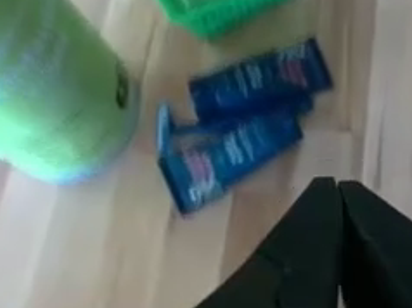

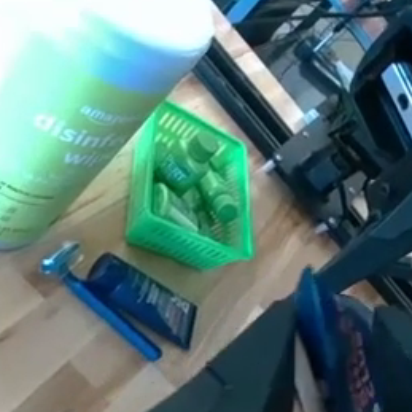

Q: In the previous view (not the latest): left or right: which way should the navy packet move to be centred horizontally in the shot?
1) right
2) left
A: 2) left
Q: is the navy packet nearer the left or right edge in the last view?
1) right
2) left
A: 2) left
